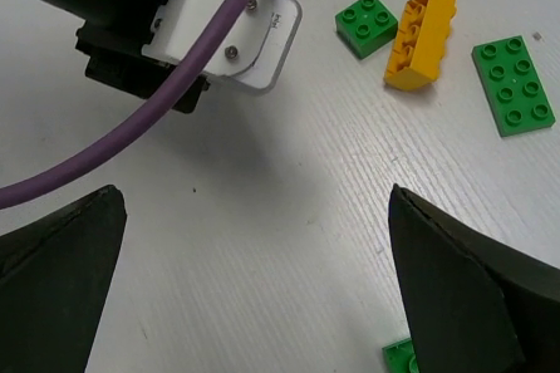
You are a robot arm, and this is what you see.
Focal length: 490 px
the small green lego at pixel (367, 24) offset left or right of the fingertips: Right by 6.7 cm.
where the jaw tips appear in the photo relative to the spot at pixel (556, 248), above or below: Above.
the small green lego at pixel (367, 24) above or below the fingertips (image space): Above.
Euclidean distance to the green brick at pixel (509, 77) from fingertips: 23.6 cm.
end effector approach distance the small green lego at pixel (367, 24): 19.3 cm.
